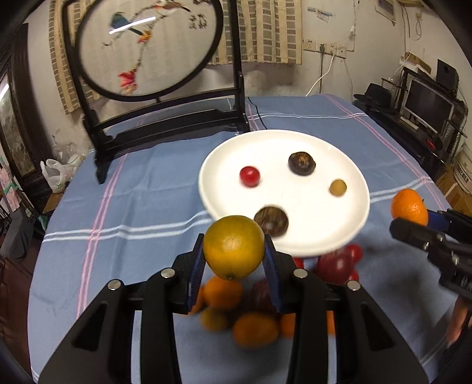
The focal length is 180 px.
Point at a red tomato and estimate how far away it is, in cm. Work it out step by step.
Pixel: (250, 175)
Edges: (239, 176), (260, 176)
Apparent size = 260 - 239 = 21 px
Real size: about 2.9 cm
Distance from the camera = focal length * real size / apparent size = 180 * 2.9 / 21 = 24.9 cm
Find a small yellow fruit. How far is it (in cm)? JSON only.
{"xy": [214, 320], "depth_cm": 13.8}
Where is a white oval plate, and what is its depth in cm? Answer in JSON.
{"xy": [323, 221], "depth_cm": 22.0}
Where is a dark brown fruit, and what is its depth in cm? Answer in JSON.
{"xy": [273, 219], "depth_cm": 20.1}
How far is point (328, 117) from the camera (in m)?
0.45
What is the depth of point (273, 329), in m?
0.12
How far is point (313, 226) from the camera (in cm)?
21.8
